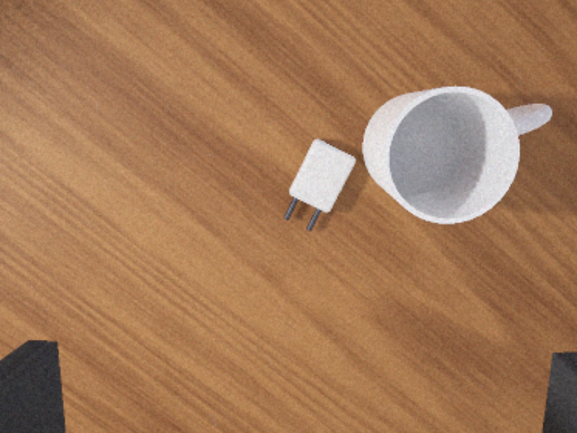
(1) What's the straight distance from the surface at (368, 373) over to the plug at (320, 178), in centimetres? Answer in JSON.
Solution: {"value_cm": 16.8}
(2) Could you work out the distance between the surface at (2, 167) and the mug at (447, 150), in centimetres? Answer in JSON.
Solution: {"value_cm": 33.2}
(3) What distance separates the surface at (368, 373) from the camera, in centimetres? Answer in JSON.
Solution: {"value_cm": 44.9}
(4) Could you check if the mug at (447, 150) is closer to the camera than 30 centimeters? Answer in JSON.
Solution: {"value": false}
(5) Between the surface at (209, 395) and the surface at (404, 217), how far is it, in centimetres? Answer in JSON.
Solution: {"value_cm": 21.6}
(6) Tell me how far into the scene the surface at (404, 217) sits, measured from the camera. Report lengths in centimetres. Answer in JSON.
Solution: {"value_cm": 42.5}
(7) Depth to the plug at (320, 178), please. Report lengths in centimetres. Answer in JSON.
Solution: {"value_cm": 40.5}
